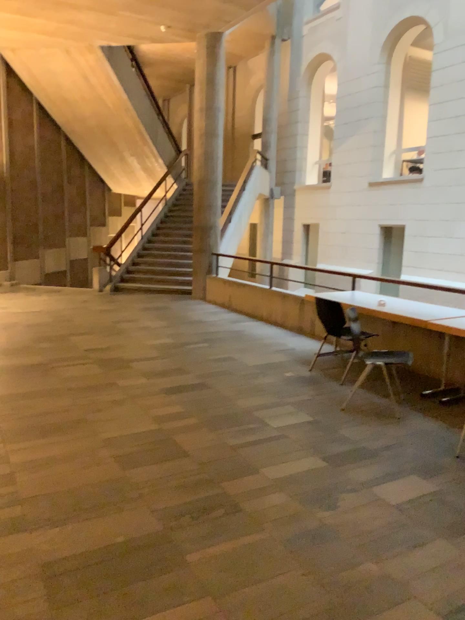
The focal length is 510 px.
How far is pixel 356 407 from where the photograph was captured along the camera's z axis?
14.2 ft

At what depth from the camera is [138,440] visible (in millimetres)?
3564

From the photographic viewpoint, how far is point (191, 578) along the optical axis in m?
2.22

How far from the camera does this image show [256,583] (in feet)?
7.22

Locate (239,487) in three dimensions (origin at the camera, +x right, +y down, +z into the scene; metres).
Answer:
(0.04, 1.05, 2.99)

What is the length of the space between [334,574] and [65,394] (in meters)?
2.87

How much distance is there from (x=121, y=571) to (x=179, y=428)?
5.15ft

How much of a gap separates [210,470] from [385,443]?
4.31ft

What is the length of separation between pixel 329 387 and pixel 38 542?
304cm

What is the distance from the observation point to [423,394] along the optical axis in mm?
4660

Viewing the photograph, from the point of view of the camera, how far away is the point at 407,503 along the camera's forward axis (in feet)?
9.36

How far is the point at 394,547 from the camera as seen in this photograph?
247 centimetres

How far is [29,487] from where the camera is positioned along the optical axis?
2916 millimetres

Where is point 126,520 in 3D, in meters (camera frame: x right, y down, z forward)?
(-0.56, 1.10, 2.63)

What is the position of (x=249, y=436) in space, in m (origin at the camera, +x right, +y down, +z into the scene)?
(0.12, 0.93, 3.71)

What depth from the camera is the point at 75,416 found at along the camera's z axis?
3.94 m
